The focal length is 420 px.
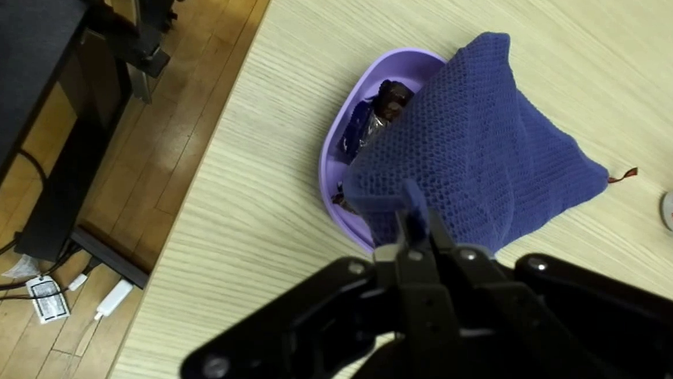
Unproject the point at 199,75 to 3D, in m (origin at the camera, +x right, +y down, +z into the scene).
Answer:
(-0.332, -0.278, 1.040)

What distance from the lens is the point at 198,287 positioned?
0.290m

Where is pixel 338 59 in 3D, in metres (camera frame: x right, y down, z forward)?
(0.002, -0.109, 0.359)

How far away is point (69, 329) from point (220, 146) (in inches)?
30.40

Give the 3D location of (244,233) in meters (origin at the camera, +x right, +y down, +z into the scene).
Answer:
(-0.067, 0.032, 0.308)

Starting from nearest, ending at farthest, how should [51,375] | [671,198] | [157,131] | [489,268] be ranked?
[489,268], [671,198], [51,375], [157,131]

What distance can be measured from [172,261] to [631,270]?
1.638ft

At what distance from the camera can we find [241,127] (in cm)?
31.6

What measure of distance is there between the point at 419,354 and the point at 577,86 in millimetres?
512

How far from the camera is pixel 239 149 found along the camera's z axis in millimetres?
313

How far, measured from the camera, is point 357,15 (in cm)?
37.3

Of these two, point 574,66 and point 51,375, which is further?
point 51,375

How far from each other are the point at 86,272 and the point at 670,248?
0.988 m

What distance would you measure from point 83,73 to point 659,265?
788 mm

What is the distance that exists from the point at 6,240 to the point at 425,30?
89.1 centimetres

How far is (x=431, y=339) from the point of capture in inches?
3.40

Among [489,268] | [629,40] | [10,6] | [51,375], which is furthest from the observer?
[51,375]

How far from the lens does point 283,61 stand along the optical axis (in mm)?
337

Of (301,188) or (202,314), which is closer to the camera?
(202,314)

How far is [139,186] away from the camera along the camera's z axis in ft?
3.109

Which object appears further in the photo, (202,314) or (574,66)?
(574,66)

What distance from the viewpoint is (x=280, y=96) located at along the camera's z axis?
33.2 cm

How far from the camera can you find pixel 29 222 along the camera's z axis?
0.795m
